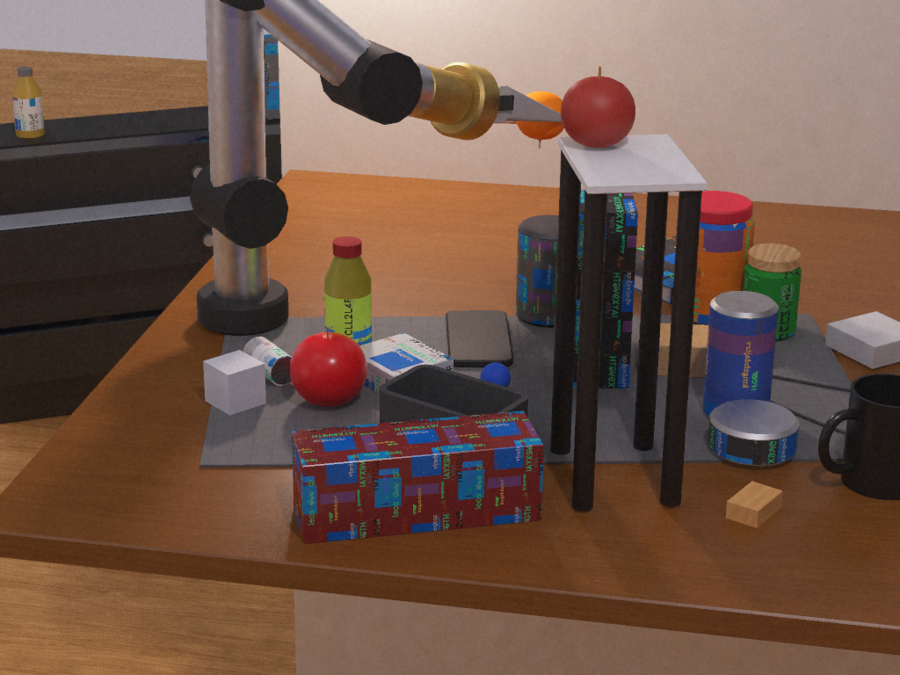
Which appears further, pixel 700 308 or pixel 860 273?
pixel 860 273

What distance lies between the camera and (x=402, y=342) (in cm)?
187.9

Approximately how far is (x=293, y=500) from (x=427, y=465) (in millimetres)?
150

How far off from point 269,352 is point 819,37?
907 millimetres

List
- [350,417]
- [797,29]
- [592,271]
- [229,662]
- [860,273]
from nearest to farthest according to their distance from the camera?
[592,271]
[350,417]
[860,273]
[797,29]
[229,662]

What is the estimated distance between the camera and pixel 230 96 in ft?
6.162

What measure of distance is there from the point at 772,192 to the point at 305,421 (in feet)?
2.962

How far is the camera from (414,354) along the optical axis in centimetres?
185.0

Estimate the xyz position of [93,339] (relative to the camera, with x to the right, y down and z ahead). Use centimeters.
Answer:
(-73.6, 0.5, 369.5)

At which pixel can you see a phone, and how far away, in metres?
(478,337), 1.946 metres

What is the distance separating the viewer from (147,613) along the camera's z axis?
3.110 metres

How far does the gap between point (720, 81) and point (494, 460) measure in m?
0.970

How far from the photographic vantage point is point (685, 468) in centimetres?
169.0

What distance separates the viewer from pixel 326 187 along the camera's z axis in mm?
2451

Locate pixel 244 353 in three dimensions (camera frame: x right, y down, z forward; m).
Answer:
(-0.208, 0.016, 1.811)

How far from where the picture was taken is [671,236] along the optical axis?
2.281 meters

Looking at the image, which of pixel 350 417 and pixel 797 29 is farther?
pixel 797 29

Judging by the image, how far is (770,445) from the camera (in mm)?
1674

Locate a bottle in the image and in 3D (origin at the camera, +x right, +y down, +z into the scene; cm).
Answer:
[348,292], at (-10.5, -4.7, 184.7)
